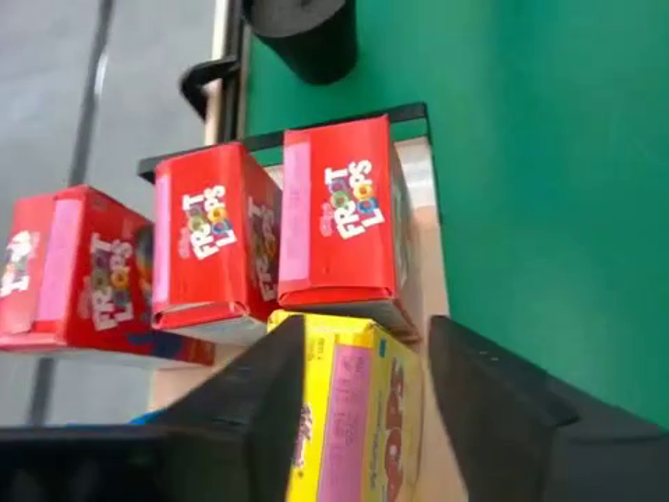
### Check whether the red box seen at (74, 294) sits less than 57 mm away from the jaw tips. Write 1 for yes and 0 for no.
0

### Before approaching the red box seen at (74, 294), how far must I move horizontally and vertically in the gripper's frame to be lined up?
left by 118 mm, down by 25 mm

